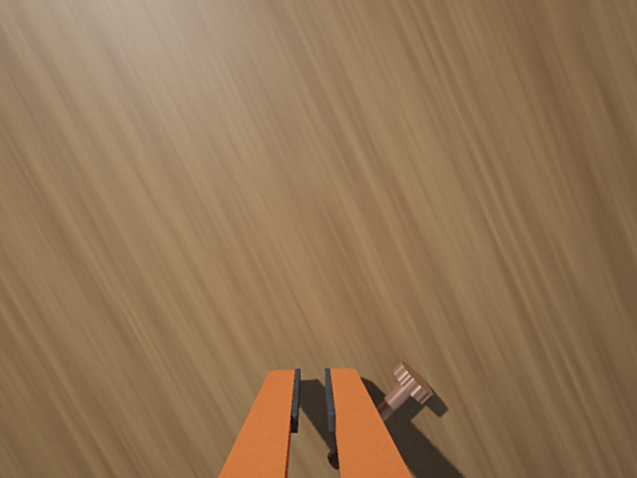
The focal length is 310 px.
Report the depth value at the bolt seen at (395, 398). No need to be exact. Answer: It's about 9 centimeters away.
Tell me if pixel (264, 194) is beyond 4 centimeters from the camera. Return a boolean. Answer: True
How far does pixel (337, 357) lie from the point of view of this shot? No need to be exact. Answer: Pixel (337, 357) sits about 10 centimeters away.
Guess how far pixel (338, 336) is from the lens. No need to be exact. Answer: 9 centimeters, roughly.
How far is pixel (370, 93) from where the picture was taken? No need to be exact. Answer: About 9 centimeters.
Work out how far pixel (245, 266) is from the camera's viewpoint. No need to be exact. Answer: Close to 9 centimeters.
